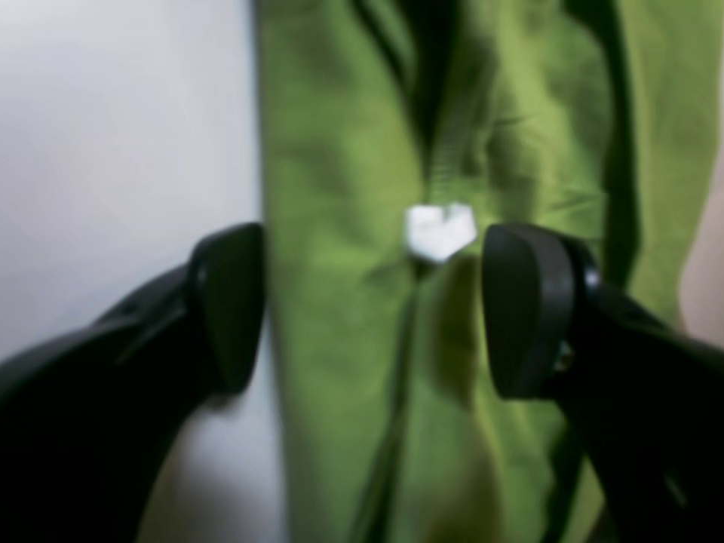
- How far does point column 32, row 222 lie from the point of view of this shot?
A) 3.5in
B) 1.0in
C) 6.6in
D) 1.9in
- A)
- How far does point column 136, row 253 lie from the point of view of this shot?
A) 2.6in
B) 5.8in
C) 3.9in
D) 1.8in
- C)
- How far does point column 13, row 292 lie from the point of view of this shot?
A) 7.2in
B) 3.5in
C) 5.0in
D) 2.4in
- B)
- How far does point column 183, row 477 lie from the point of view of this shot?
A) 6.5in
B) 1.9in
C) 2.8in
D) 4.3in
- D)
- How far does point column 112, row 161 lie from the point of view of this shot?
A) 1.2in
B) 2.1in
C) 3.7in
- C)
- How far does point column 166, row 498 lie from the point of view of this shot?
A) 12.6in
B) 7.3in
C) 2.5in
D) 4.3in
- D)
